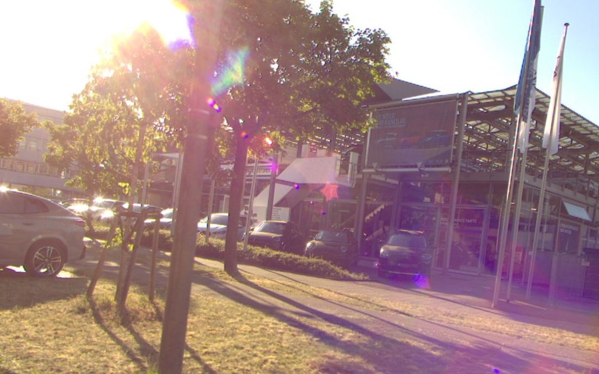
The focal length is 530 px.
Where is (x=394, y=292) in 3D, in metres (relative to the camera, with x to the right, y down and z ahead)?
(2.65, 2.81, 14.58)

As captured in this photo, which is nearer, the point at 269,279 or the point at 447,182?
the point at 269,279

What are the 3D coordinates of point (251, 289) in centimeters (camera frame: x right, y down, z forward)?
(-105, 217, 1181)

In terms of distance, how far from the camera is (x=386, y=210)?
32.2 metres

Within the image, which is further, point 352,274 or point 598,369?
point 352,274

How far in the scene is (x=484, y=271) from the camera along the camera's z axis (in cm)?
2303

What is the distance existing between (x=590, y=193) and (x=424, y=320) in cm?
2124

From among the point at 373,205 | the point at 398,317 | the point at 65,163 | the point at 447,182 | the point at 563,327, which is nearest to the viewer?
the point at 398,317

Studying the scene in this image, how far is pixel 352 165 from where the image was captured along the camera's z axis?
2635 cm

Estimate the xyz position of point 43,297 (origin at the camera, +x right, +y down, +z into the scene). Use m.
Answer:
(-3.75, 1.59, 8.17)

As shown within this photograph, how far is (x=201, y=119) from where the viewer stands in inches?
180

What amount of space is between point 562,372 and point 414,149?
57.3 ft

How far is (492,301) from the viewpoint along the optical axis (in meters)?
14.5

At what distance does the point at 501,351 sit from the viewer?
742cm

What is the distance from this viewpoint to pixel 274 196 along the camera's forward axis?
2837cm

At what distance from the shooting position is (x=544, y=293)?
1879cm

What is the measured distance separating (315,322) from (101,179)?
62.7 feet

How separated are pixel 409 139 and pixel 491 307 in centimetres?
1170

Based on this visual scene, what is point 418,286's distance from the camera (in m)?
17.0

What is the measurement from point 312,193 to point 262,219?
9.61 feet

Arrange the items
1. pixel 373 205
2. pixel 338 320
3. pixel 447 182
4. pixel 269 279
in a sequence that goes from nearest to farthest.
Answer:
1. pixel 338 320
2. pixel 269 279
3. pixel 447 182
4. pixel 373 205

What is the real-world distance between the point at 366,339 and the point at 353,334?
350 millimetres

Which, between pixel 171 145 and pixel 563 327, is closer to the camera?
pixel 171 145
